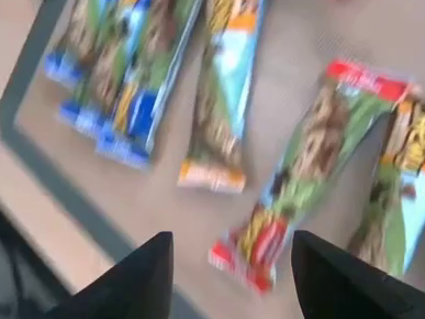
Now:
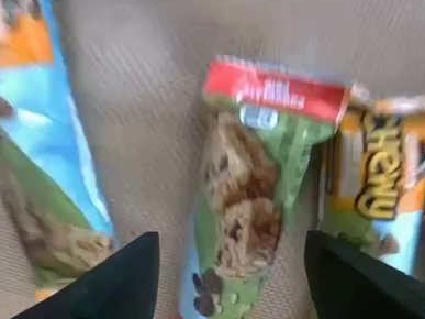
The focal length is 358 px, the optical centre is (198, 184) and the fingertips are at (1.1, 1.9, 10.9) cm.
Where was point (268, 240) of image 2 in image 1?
[328, 160]
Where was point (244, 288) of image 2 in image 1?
[302, 186]
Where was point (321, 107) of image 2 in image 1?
[390, 93]
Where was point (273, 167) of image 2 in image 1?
[345, 116]
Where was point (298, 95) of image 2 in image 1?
[379, 84]
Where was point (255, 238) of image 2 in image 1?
[319, 155]
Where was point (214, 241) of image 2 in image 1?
[295, 151]
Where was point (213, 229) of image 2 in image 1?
[297, 143]
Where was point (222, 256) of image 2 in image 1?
[296, 161]
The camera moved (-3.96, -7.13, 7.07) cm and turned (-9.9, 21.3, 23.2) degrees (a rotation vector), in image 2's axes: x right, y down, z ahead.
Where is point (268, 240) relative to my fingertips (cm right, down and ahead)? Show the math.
Match in image 1: (328, 160)
Lens distortion: small
Corrected for the turn = (328, 160) rotated by (9.9, -21.3, -23.2) degrees = (163, 78)
Parallax in y = 78 - 240 = -162 px
Pixels from centre = 78 - 184 = -106 px
Depth = (focal length × move down - pixels from centre × move ahead) / parallax = (358 × (-7.13) - (-106) × 7.07) / (-162) = (-2552.54 - (-749.42)) / (-162) = -1803.12 / (-162) = 11.1 cm
Right of the camera = (x - centre x) × depth / focal length = (268 - 198) × 11.1 / 358 = 2.2 cm
Down from the camera = (y - centre y) × depth / focal length = (240 - 184) × 11.1 / 358 = 1.7 cm
From the fingertips = (right, down, depth) - fingertips = (2.2, 1.7, 11.1) - (1.1, 1.9, 10.9) = (1.1, -0.2, 0.2) cm
Is that point where the fingertips would close? yes
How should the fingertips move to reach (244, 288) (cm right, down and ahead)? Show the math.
Match in image 1: (302, 186)
Lens distortion: small
Corrected for the turn = (302, 186) rotated by (9.9, -21.3, -23.2) degrees = (150, 111)
Parallax in y = 111 - 288 = -177 px
Pixels from centre = 111 - 184 = -73 px
Depth = (focal length × move down - pixels from centre × move ahead) / parallax = (358 × (-7.13) - (-73) × 7.07) / (-177) = (-2552.54 - (-516.11)) / (-177) = -2036.43 / (-177) = 11.5 cm
Right of the camera = (x - centre x) × depth / focal length = (244 - 198) × 11.5 / 358 = 1.5 cm
Down from the camera = (y - centre y) × depth / focal length = (288 - 184) × 11.5 / 358 = 3.3 cm
From the fingertips = (right, down, depth) - fingertips = (1.5, 3.3, 11.5) - (1.1, 1.9, 10.9) = (0.4, 1.4, 0.6) cm
Is that point where the fingertips would close? maybe
